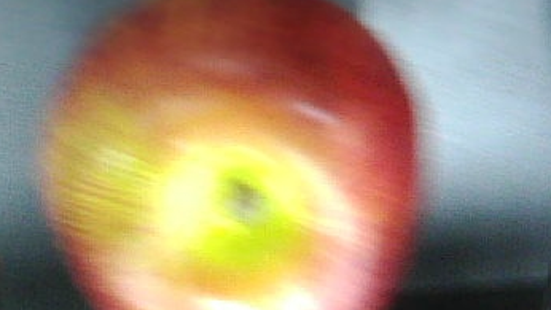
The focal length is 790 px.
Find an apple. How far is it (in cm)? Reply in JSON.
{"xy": [231, 147], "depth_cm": 12.5}
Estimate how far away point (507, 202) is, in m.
0.22
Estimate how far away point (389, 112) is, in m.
0.13
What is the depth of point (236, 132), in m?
0.12
